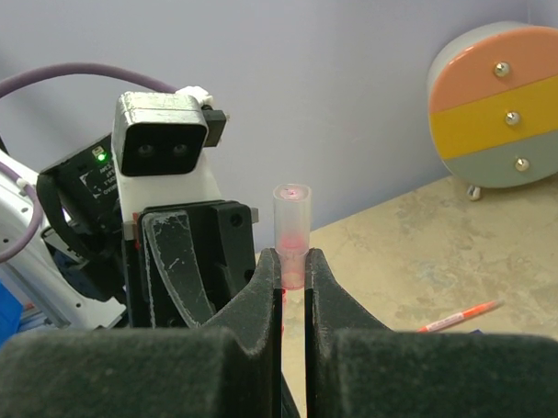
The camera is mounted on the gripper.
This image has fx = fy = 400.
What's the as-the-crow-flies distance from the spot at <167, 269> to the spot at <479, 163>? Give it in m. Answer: roughly 0.573 m
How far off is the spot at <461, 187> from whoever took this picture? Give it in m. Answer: The camera is 0.717 m from the spot at <461, 187>.
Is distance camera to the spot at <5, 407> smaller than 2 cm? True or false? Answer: false
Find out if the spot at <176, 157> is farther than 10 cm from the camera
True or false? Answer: true
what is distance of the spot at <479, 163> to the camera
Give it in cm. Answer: It's roughly 61.9 cm from the lens.
